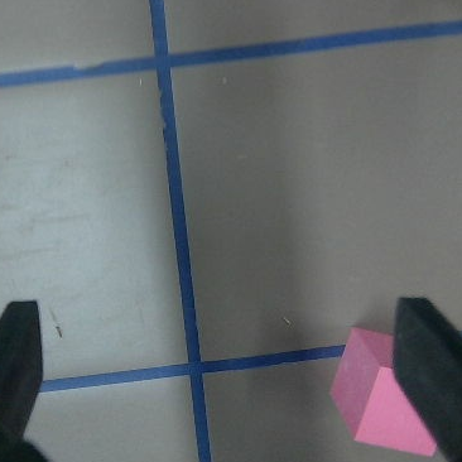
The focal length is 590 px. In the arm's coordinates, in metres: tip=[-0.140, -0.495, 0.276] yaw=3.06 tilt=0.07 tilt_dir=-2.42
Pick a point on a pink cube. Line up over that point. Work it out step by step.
Pink cube: pixel (379, 414)
Spot straight below the gripper: (181, 158)
Gap right in the image ≈ 0.133 m
Gap up in the image ≈ -0.174 m
Image right, in the arm's axes = (cos(yaw), sin(yaw)) = (cos(3.06), sin(3.06)) = (-0.997, 0.082)
Image up, in the arm's axes = (-sin(yaw), cos(yaw)) = (-0.082, -0.997)
Move = gap right · image right + gap up · image up = 0.133 · (-0.997, 0.082) + (-0.174) · (-0.082, -0.997) = (-0.118, 0.184) m
Goal = tip + move = (-0.140, -0.495) + (-0.118, 0.184) = (-0.258, -0.311) m
Length of the move = √((-0.118)² + 0.184²) = 0.219 m
Lined up before the move (within 0.02 m)? 0.219 ≥ 0.02, so no
